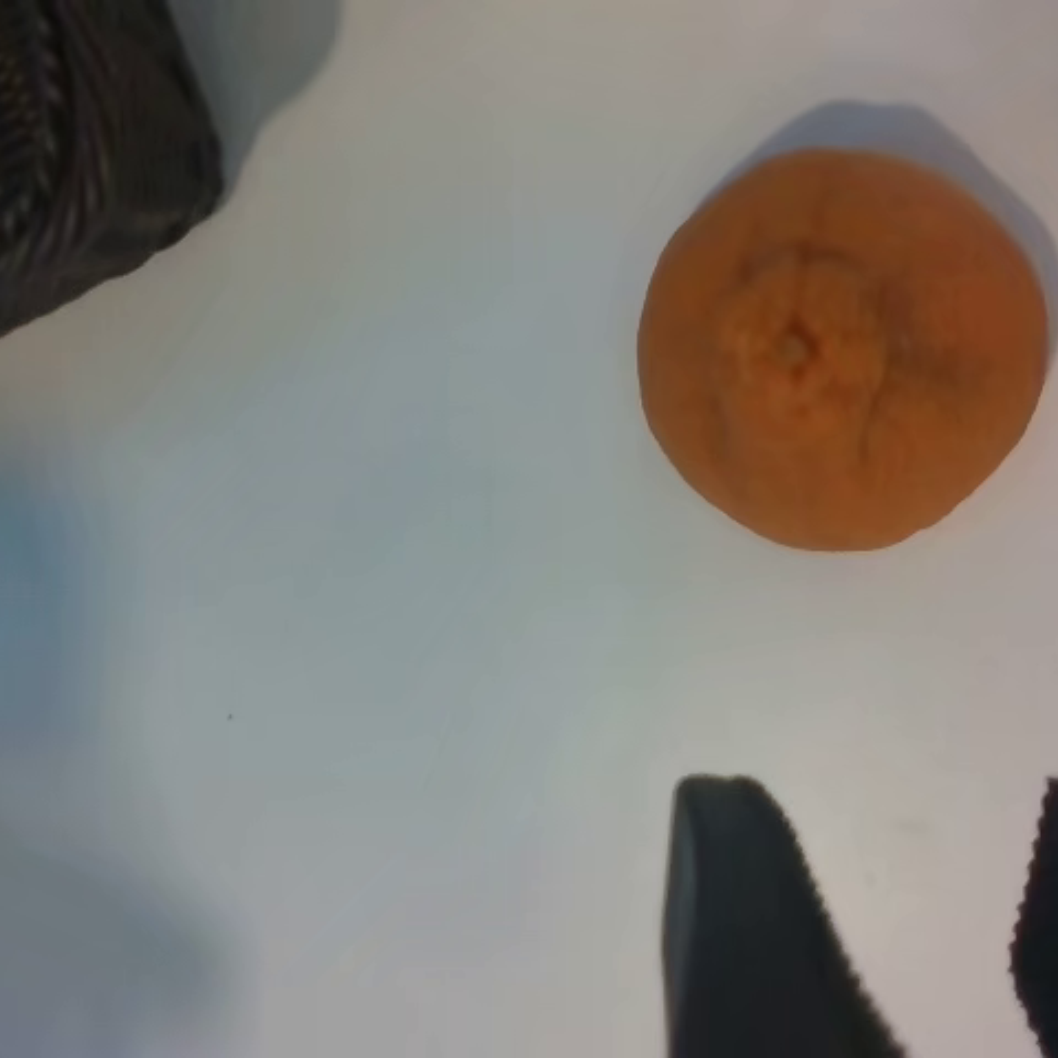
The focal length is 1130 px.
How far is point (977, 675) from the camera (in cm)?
30.7
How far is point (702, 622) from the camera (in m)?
0.333
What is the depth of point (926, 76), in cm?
29.6
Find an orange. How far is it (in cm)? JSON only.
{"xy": [843, 325], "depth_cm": 24.8}
